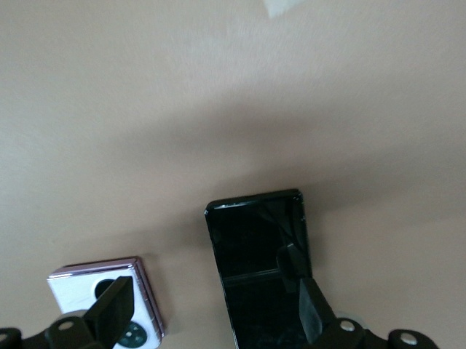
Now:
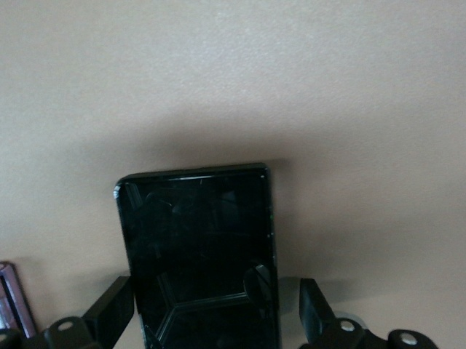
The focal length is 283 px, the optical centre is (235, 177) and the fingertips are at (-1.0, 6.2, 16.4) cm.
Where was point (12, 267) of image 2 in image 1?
[139, 260]
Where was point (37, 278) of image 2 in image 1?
[155, 266]
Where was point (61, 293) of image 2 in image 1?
[169, 275]
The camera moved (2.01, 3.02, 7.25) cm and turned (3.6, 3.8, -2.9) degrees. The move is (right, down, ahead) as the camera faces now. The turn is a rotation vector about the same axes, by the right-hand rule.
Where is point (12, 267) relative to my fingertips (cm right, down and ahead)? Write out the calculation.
In image 1: (139, 260)
Lens distortion: small
Without the rotation = (139, 260) rotated by (-3.6, -3.8, 2.9) degrees = (111, 276)
Disparity in x = 111 - 12 = 99 px
Pixels from centre = 111 - 235 = -124 px
Depth = (focal length * move right - pixels from centre * move ahead) / disparity = (283 * 2.01 - (-124) * 7.25) / 99 = (568.83 - (-899)) / 99 = 1467.83 / 99 = 14.8 cm
Right of the camera = (x - centre x) * depth / focal length = (12 - 235) * 14.8 / 283 = -11.7 cm
Down from the camera = (y - centre y) * depth / focal length = (267 - 177) * 14.8 / 283 = 4.7 cm
From the fingertips = (right, down, depth) - fingertips = (-11.7, 4.7, 14.8) - (-1.0, 6.2, 16.4) = (-10.7, -1.5, -1.6) cm
Would the fingertips close on that exact spot? no
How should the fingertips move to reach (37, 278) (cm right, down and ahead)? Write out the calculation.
In image 1: (155, 266)
Lens distortion: small
Without the rotation = (155, 266) rotated by (-3.6, -3.8, 2.9) degrees = (127, 283)
Disparity in x = 127 - 37 = 90 px
Pixels from centre = 127 - 235 = -108 px
Depth = (focal length * move right - pixels from centre * move ahead) / disparity = (283 * 2.01 - (-108) * 7.25) / 90 = (568.83 - (-783)) / 90 = 1351.83 / 90 = 15.0 cm
Right of the camera = (x - centre x) * depth / focal length = (37 - 235) * 15.0 / 283 = -10.5 cm
Down from the camera = (y - centre y) * depth / focal length = (278 - 177) * 15.0 / 283 = 5.4 cm
From the fingertips = (right, down, depth) - fingertips = (-10.5, 5.4, 15.0) - (-1.0, 6.2, 16.4) = (-9.5, -0.8, -1.4) cm
Would the fingertips close on that exact spot? no
